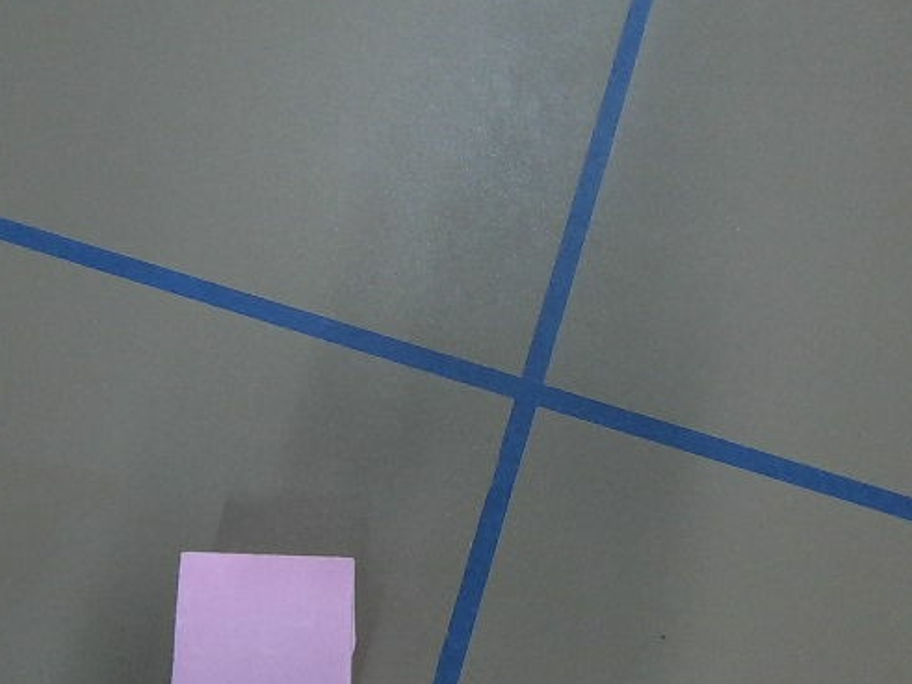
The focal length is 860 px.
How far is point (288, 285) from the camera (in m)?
0.385
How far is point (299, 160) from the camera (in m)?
0.398
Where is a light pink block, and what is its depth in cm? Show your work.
Pixel: (262, 621)
Edges: (176, 648), (352, 653)
Apparent span = √((352 - 176)² + (653 - 648)²) = 176 px
Real span ≈ 6.0 cm
Distance from the camera = focal length · real span / apparent span = 860 · 6.0 / 176 = 29.3 cm
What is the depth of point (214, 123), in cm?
40.0
